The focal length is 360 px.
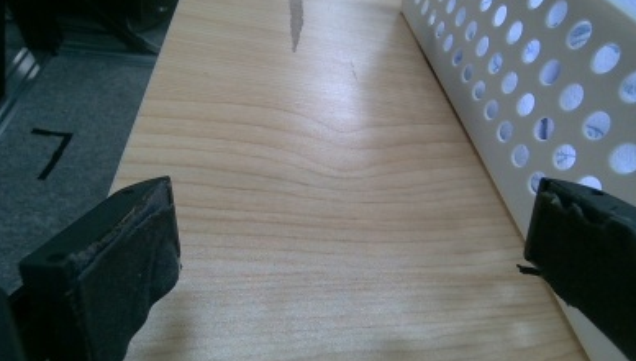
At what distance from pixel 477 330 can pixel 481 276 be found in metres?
0.022

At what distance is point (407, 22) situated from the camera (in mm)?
264

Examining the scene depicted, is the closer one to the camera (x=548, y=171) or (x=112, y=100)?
(x=548, y=171)

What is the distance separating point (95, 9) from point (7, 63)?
0.995 ft

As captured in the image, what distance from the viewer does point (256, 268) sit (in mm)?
118

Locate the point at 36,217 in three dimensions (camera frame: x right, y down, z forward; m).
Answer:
(-0.633, 0.083, 0.782)

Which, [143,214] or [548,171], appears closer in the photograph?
[143,214]

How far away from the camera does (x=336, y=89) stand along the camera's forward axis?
0.191 metres

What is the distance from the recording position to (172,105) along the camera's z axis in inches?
6.20

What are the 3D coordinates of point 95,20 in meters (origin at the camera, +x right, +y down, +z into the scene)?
(-0.712, -0.513, 1.121)

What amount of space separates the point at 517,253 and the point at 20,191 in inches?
40.23

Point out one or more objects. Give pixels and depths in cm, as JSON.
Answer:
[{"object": "basket wall", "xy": [541, 77], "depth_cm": 13.7}, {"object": "dark scuff", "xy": [295, 15], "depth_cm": 23.6}]

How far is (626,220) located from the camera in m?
0.066

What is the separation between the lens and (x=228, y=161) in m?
0.144

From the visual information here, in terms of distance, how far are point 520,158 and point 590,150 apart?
3.2 centimetres

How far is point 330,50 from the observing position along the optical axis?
0.710 feet

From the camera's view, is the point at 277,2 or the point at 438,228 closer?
the point at 438,228

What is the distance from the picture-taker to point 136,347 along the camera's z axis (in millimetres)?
97
